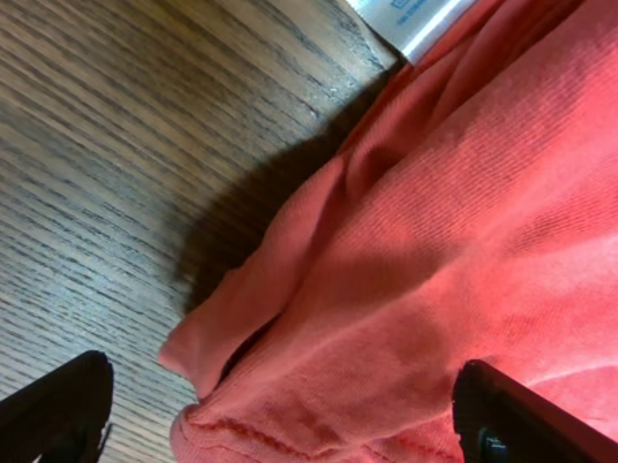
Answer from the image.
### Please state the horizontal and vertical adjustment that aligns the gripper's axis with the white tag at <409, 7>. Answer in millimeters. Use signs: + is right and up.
(28, 72)

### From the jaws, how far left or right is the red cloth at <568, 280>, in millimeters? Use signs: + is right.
77

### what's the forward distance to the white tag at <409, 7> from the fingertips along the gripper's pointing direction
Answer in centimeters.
3.7

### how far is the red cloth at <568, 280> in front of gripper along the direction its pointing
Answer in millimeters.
28

